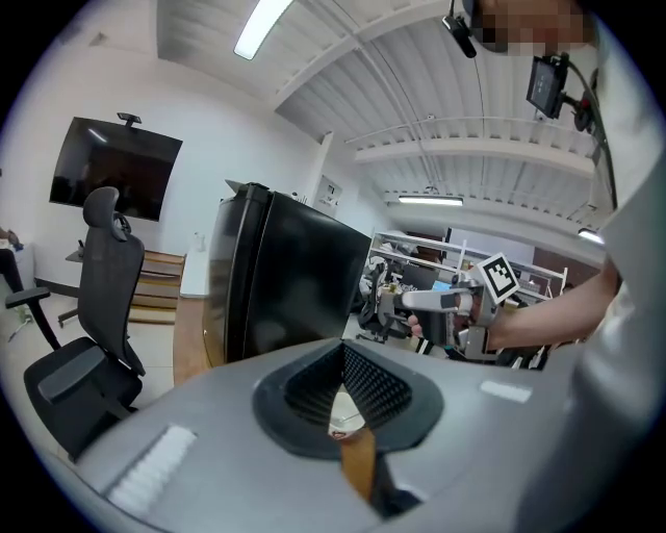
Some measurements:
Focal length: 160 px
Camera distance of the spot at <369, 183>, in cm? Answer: 316.9 cm
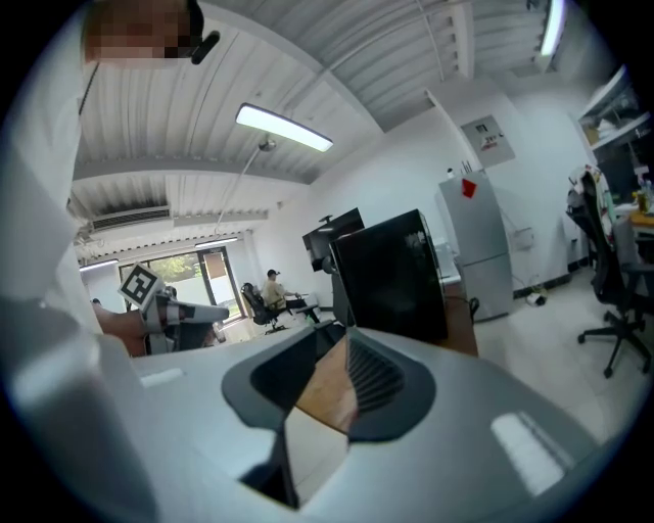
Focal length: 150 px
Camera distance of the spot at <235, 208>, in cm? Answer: 328.6 cm
